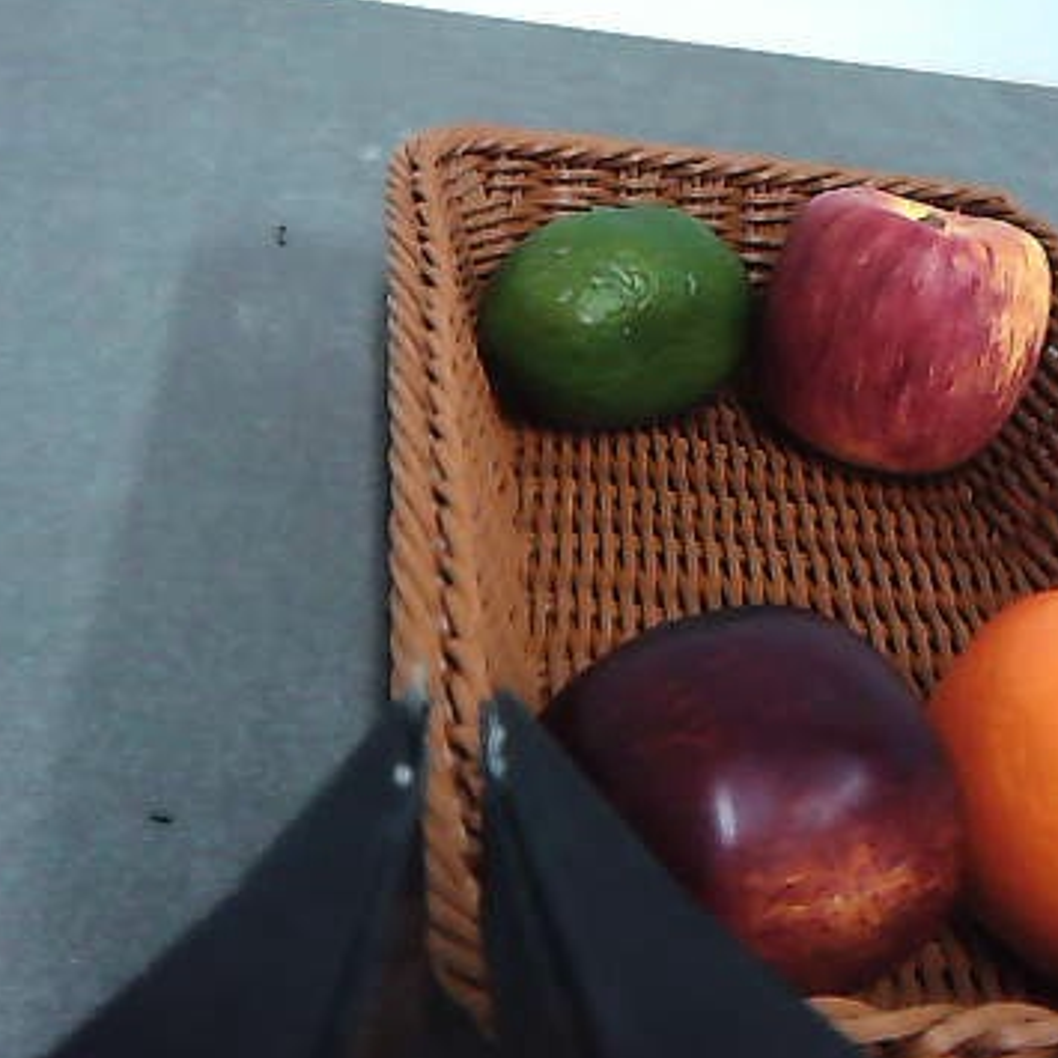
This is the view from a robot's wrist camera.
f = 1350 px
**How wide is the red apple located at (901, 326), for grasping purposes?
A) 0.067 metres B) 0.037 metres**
A) 0.067 metres

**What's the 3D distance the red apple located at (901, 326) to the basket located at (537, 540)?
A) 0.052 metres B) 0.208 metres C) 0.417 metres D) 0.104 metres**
D) 0.104 metres

